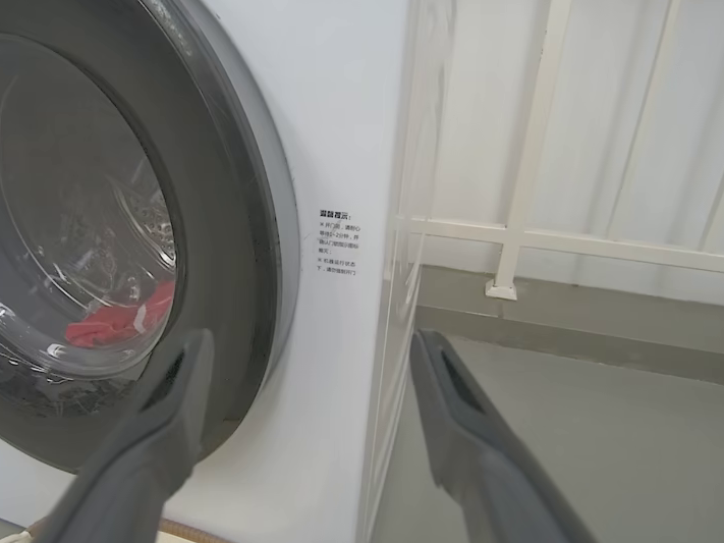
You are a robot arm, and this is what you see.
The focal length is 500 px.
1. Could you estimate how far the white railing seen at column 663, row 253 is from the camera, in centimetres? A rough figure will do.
The camera is 124 cm from the white railing seen at column 663, row 253.
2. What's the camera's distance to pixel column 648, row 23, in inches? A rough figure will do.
It's about 46 in away.
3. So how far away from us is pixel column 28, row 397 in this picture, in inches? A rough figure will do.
Somewhere near 18 in.
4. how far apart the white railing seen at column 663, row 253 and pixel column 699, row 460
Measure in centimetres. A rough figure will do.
Close to 50 cm.
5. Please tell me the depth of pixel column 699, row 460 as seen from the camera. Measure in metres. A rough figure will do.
Around 0.92 m.
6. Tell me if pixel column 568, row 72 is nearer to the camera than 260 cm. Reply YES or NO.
YES.
